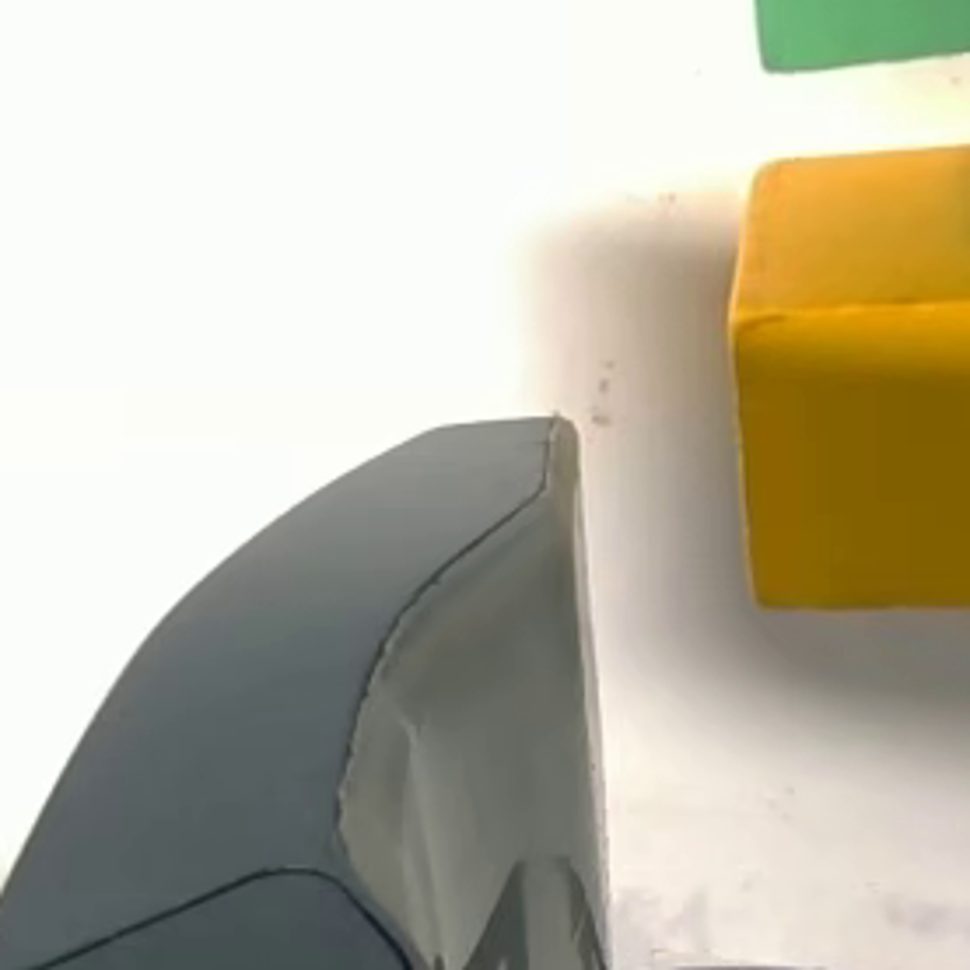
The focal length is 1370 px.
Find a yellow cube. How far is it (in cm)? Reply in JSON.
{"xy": [933, 330], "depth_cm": 13.8}
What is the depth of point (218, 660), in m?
0.091
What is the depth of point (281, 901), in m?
0.073
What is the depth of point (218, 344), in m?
0.203
